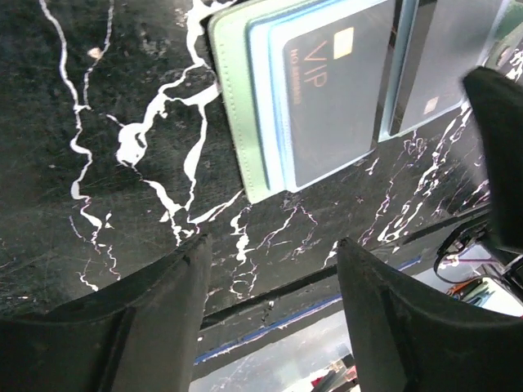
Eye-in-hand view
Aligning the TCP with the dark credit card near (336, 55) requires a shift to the right.
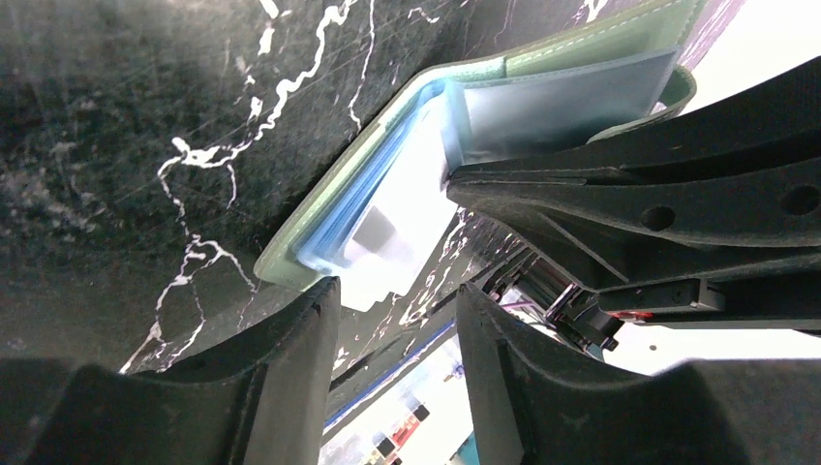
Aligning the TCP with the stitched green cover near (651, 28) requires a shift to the right.
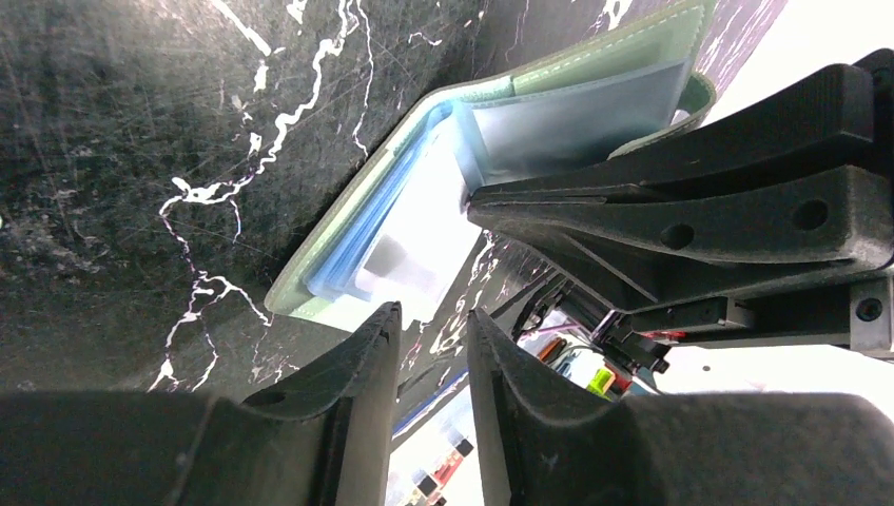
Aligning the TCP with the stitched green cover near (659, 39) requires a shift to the right.
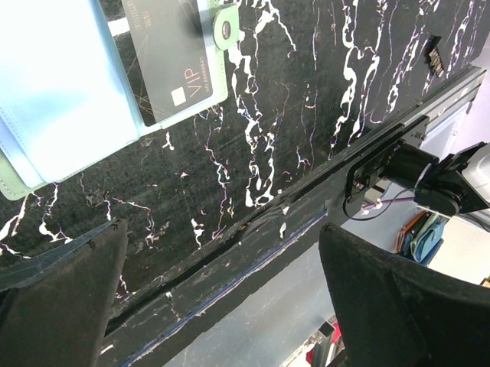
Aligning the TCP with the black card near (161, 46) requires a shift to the left.
